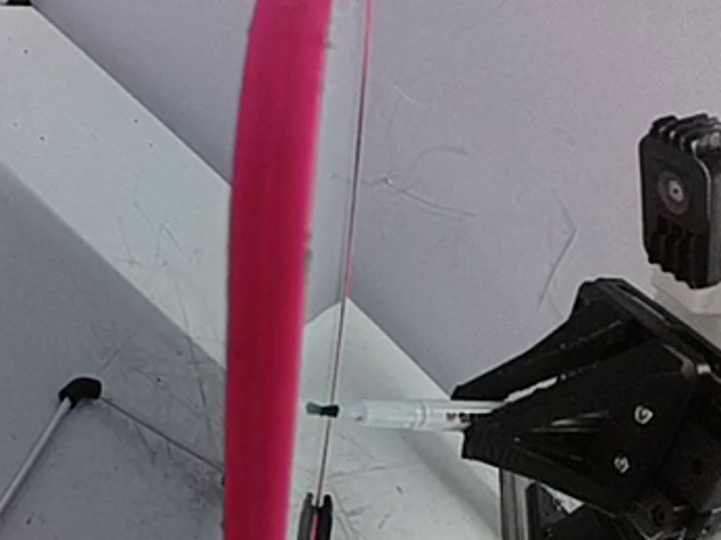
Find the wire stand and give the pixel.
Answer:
(15, 489)

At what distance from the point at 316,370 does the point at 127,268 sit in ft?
0.594

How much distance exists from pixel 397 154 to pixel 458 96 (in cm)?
8.5

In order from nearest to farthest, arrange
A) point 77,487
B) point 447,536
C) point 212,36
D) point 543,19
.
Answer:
point 77,487, point 447,536, point 543,19, point 212,36

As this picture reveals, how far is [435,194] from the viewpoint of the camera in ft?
2.338

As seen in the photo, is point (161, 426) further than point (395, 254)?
No

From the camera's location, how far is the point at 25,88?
539 mm

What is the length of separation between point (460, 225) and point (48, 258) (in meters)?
0.428

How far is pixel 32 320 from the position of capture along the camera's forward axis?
0.357 m

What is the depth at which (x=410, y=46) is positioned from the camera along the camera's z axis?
0.678 metres

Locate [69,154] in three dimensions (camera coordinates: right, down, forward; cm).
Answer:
(-22.5, -9.3, 51.5)

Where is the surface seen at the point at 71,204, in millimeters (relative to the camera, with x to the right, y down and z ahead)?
(-202, -48, 469)

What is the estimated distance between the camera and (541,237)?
70.8 cm

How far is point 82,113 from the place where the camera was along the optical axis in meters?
0.583

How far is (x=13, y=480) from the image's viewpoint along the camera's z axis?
0.904 ft

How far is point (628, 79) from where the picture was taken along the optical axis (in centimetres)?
65.3

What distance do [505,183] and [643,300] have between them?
435 millimetres

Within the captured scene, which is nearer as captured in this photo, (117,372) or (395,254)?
(117,372)
